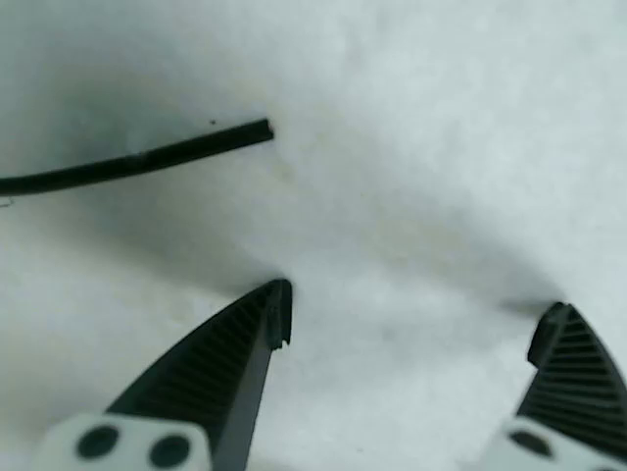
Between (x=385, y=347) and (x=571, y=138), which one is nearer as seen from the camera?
(x=571, y=138)

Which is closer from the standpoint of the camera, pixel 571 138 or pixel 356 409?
pixel 571 138

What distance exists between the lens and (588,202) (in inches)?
4.29

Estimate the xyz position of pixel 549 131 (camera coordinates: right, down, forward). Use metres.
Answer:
(0.051, -0.023, 0.100)

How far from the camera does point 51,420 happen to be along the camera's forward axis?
174mm

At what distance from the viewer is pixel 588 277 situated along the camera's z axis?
0.399ft

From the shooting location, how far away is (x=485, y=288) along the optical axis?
0.413 ft

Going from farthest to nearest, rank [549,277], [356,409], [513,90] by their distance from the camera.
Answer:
[356,409]
[549,277]
[513,90]

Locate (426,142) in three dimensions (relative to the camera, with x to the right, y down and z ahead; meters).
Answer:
(0.024, -0.022, 0.102)

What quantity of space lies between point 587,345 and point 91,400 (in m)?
0.164

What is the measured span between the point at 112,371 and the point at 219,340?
0.263ft

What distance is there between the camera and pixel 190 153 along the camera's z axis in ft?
0.346

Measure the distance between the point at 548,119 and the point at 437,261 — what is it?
44 millimetres

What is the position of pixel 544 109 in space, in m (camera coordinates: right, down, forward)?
(0.048, -0.028, 0.097)

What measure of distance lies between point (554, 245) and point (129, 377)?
0.143 metres

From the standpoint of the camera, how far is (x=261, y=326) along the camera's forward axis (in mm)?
107

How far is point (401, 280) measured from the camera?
12.6 centimetres

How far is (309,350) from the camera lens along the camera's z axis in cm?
14.5

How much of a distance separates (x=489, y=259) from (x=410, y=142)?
41 millimetres

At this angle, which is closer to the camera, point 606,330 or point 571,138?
point 571,138

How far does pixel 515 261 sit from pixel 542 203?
0.060 feet

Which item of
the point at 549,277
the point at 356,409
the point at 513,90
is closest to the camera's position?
the point at 513,90

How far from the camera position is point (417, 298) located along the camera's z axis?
0.426 feet
